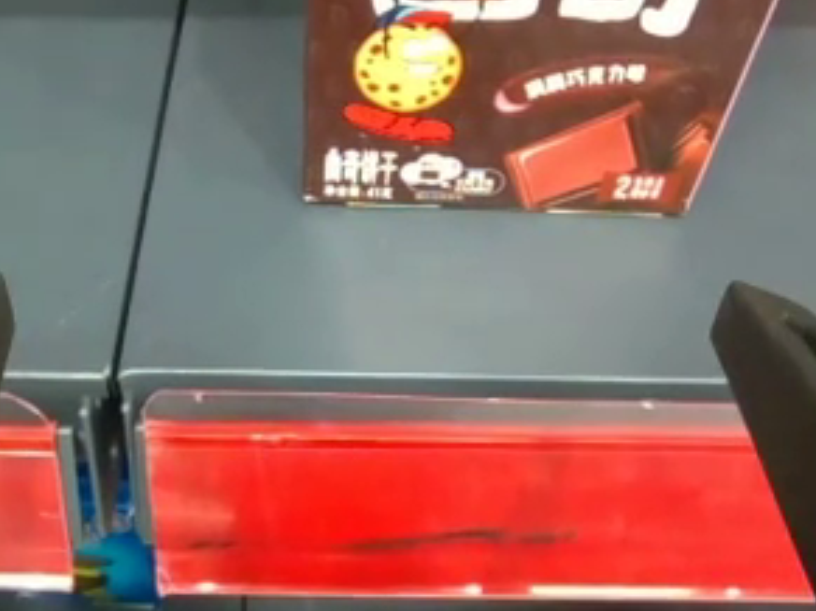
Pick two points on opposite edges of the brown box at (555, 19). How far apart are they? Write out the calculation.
Actual span ≈ 10.6 cm
Edges: (309, 15), (763, 23)
Span in the image = sqrt((763 - 309)^2 + (23 - 15)^2) = 454 px
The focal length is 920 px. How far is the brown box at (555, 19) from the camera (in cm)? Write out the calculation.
Distance = focal length * actual span / span in the image = 920 * 10.6 / 454 = 21.5 cm
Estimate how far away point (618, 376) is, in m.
0.21
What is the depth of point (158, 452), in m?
0.21
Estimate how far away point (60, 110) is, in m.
0.26
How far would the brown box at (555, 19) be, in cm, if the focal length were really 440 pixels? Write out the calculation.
Distance = focal length * actual span / span in the image = 440 * 10.6 / 454 = 10.3 cm
